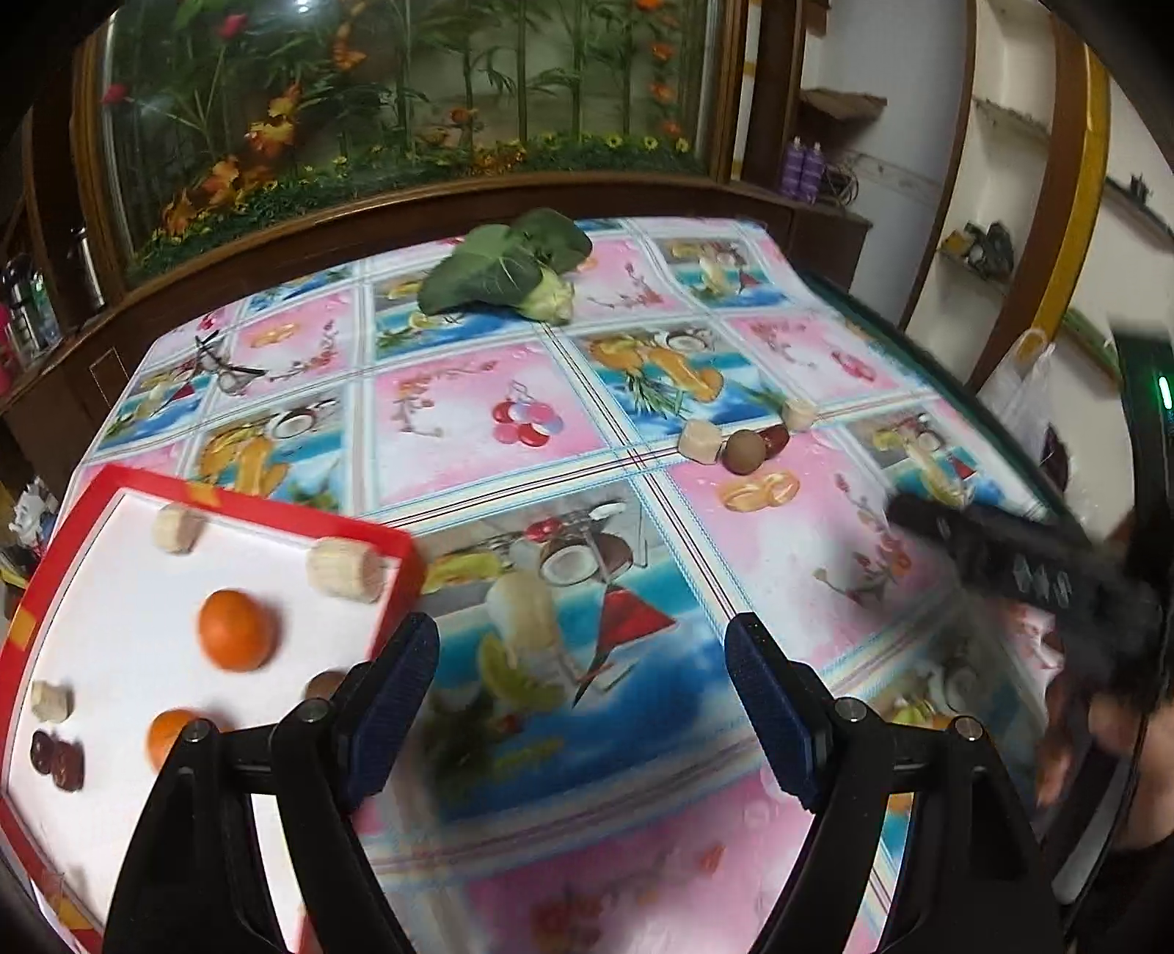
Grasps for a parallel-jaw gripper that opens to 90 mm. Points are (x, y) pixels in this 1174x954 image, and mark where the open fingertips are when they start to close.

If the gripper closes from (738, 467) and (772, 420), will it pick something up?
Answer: No

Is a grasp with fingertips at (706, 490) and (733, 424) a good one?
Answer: Yes

